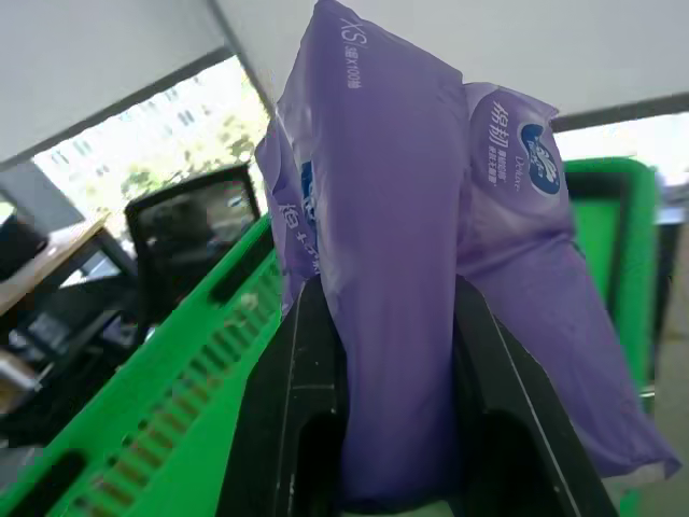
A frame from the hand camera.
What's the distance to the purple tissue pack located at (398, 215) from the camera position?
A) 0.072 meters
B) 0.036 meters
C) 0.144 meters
A
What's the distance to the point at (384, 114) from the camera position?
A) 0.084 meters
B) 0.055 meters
A
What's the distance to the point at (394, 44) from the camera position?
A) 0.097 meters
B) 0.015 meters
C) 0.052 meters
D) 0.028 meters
A
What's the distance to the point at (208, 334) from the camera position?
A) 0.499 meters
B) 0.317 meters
B
